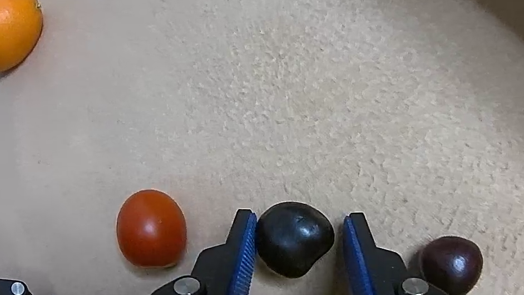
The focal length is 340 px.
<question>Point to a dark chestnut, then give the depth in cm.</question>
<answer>(293, 239), 11.2 cm</answer>
